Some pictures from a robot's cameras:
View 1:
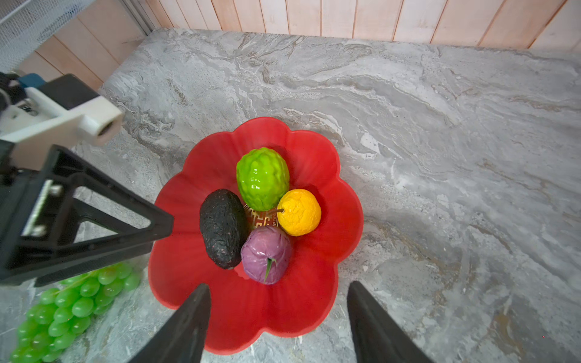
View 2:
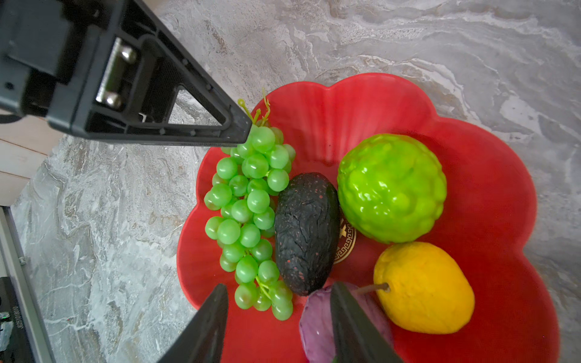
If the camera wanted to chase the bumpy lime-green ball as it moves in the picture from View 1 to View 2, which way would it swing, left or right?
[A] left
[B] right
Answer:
B
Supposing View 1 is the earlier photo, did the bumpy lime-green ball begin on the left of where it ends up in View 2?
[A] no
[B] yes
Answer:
B
